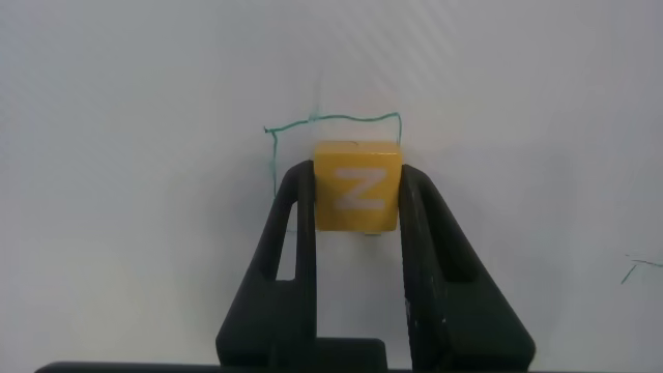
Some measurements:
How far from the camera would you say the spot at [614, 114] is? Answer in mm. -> ~124 mm.
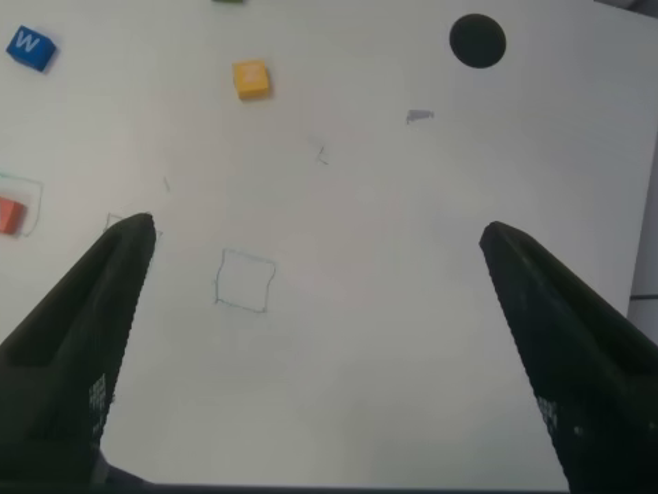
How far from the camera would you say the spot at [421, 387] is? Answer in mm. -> ~415 mm.
